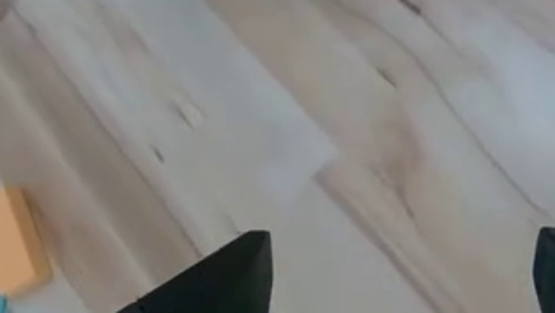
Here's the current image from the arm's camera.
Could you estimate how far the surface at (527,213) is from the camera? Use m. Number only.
0.263
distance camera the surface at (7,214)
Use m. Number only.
0.368
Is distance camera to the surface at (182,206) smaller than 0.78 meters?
Yes
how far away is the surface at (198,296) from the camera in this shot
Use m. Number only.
0.078
